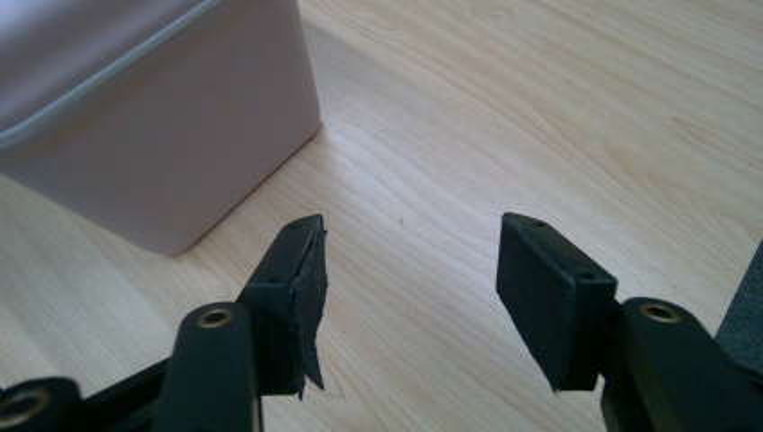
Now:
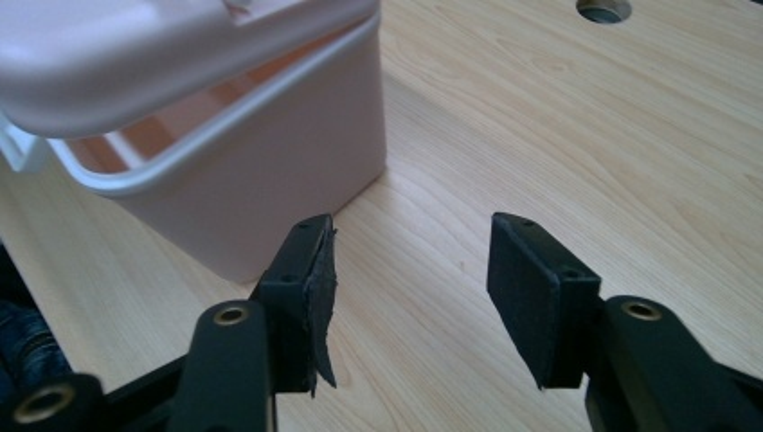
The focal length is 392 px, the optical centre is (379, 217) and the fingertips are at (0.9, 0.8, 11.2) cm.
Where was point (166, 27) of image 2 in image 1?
out of view
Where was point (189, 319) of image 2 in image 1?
[117, 299]
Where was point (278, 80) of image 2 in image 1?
[170, 17]
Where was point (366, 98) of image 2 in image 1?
[283, 44]
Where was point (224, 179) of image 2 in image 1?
[123, 135]
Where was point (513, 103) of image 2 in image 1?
[451, 53]
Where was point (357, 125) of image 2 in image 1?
[278, 76]
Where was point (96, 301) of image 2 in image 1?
[6, 287]
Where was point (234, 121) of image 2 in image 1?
[121, 64]
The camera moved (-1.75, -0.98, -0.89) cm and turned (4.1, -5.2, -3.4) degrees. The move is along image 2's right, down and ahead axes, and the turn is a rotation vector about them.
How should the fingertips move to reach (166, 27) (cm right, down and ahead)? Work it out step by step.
In image 1: out of view, so can't triangulate
Depth by eye ~ 12.5 cm
Right of the camera = (x - centre x) * depth / focal length = (166 - 379) * 12.5 / 392 = -6.8 cm
Down from the camera = (y - centre y) * depth / focal length = (27 - 217) * 12.5 / 392 = -6.1 cm
From the fingertips = (right, down, depth) - fingertips = (-6.8, -6.1, 12.5) - (0.9, 0.8, 11.2) = (-7.7, -6.9, 1.3) cm
Between the fingers? no
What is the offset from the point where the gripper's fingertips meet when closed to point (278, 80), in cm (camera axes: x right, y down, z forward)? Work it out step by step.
In image 1: (170, 17)
Lens distortion: small
Corrected for the turn = (170, 17) rotated by (-4.1, 5.2, 3.4) degrees = (230, 48)
Shift in x = 230 - 278 = -48 px
Pixels from centre = 230 - 379 = -149 px
Depth = (focal length * move right - pixels from centre * move ahead) / shift = (392 * (-1.75) - (-149) * (-0.89)) / (-48) = (-686 - 132.61) / (-48) = -818.61 / (-48) = 17.1 cm
Right of the camera = (x - centre x) * depth / focal length = (278 - 379) * 17.1 / 392 = -4.4 cm
Down from the camera = (y - centre y) * depth / focal length = (80 - 217) * 17.1 / 392 = -6.0 cm
From the fingertips = (right, down, depth) - fingertips = (-4.4, -6.0, 17.1) - (0.9, 0.8, 11.2) = (-5.3, -6.8, 5.9) cm
Between the fingers? no
